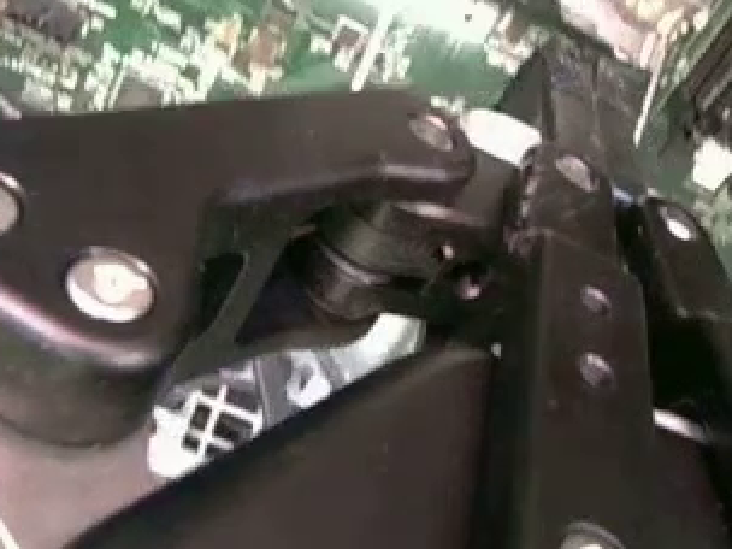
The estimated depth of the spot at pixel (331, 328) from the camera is 11.0 centimetres.
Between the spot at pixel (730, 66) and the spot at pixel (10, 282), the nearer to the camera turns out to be the spot at pixel (10, 282).
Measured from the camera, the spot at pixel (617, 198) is 12.6 centimetres away.
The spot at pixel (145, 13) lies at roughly 23.3 centimetres from the camera.
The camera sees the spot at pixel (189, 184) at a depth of 8.6 centimetres.
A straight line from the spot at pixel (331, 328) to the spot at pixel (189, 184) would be 3.0 centimetres long.
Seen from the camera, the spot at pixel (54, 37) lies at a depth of 24.0 centimetres.
